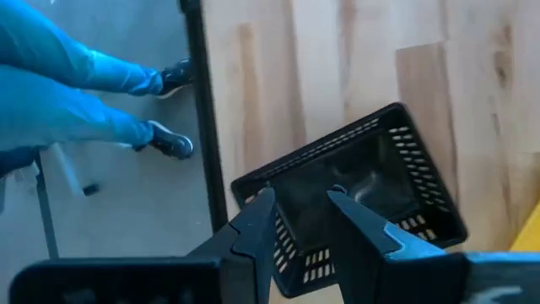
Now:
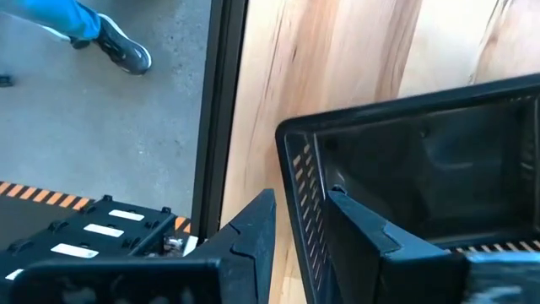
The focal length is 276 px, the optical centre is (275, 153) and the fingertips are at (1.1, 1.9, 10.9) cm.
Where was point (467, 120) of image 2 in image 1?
[347, 155]
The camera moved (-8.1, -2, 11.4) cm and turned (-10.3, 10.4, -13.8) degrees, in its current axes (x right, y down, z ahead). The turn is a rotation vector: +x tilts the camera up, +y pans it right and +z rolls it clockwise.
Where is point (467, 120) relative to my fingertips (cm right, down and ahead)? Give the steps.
In image 1: (347, 155)
Lens distortion: small
Corrected for the turn = (347, 155) rotated by (10.3, -10.4, 13.8) degrees = (300, 117)
Disparity in x = 300 - 467 = -167 px
Pixels from centre = 300 - 275 = 25 px
Depth = (focal length * move right - pixels from centre * move ahead) / disparity = (276 * (-8.1) - 25 * 11.4) / (-167) = (-2235.6 - 285) / (-167) = -2520.6 / (-167) = 15.1 cm
Right of the camera = (x - centre x) * depth / focal length = (467 - 275) * 15.1 / 276 = 10.5 cm
Down from the camera = (y - centre y) * depth / focal length = (120 - 153) * 15.1 / 276 = -1.8 cm
Offset = (right, down, depth) - fingertips = (10.5, -1.8, 15.1) - (1.1, 1.9, 10.9) = (9.4, -3.7, 4.2) cm
Between the fingers? no
